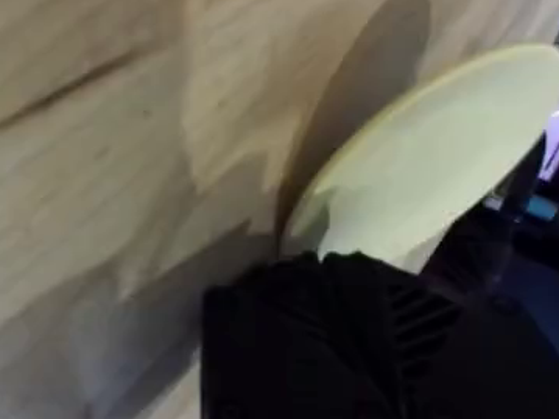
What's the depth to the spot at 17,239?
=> It's about 8.4 centimeters away.
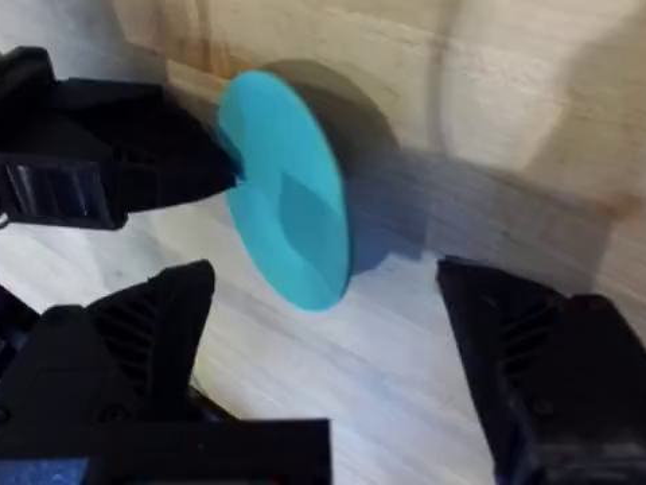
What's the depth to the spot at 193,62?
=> It's about 25.3 centimeters away.
